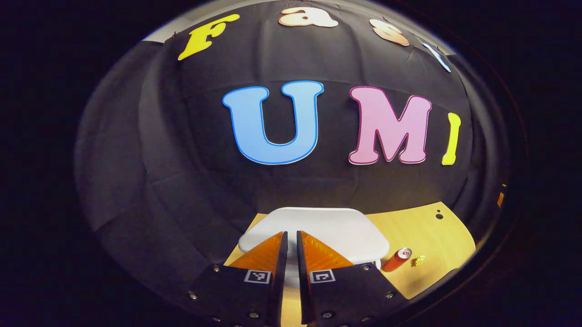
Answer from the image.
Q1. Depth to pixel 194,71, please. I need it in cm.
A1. Measured from the camera, pixel 194,71 is 36.1 cm away.

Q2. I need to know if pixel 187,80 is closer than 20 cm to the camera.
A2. nope

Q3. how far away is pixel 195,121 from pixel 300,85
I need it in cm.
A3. The distance separating pixel 300,85 and pixel 195,121 is roughly 43.2 cm.

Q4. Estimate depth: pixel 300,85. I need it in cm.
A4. Measured from the camera, pixel 300,85 is 39.7 cm away.

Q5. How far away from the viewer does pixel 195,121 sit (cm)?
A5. Seen from the camera, pixel 195,121 lies at a depth of 47.1 cm.

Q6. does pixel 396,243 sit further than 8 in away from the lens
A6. yep

